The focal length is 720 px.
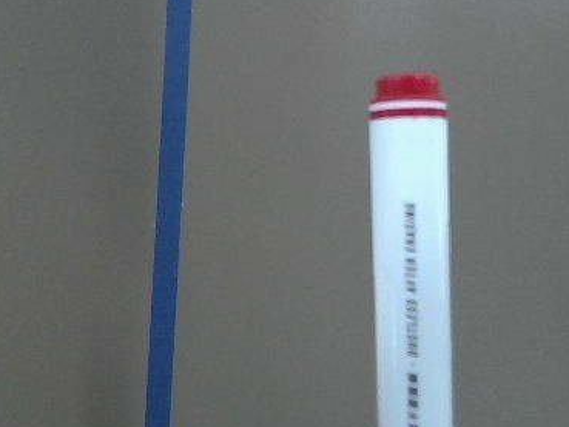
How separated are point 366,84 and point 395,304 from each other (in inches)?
7.59

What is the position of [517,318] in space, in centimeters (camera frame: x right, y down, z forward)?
(10.1, 4.6, 30.3)

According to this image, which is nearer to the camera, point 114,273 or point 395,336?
point 395,336

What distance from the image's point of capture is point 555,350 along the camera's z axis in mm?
304

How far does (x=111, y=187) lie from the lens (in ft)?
0.996

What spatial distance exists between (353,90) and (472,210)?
0.073 meters

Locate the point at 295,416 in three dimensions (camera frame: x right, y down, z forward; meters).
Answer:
(0.005, 0.085, 0.306)

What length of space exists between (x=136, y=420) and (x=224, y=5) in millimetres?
175

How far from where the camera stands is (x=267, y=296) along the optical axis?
30.4cm

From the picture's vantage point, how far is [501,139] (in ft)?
0.986

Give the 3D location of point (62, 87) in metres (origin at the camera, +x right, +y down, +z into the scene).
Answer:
(-0.090, -0.052, 0.302)

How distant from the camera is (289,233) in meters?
0.303

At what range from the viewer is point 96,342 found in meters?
0.306

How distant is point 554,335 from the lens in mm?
304

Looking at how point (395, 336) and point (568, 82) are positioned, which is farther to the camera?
point (568, 82)

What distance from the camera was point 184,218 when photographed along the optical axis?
0.304 meters

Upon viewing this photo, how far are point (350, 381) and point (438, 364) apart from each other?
0.189 metres

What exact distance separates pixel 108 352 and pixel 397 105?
0.724 ft

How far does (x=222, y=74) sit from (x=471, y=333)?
15.2 centimetres

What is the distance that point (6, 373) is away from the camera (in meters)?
0.307

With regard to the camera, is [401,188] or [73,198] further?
[73,198]
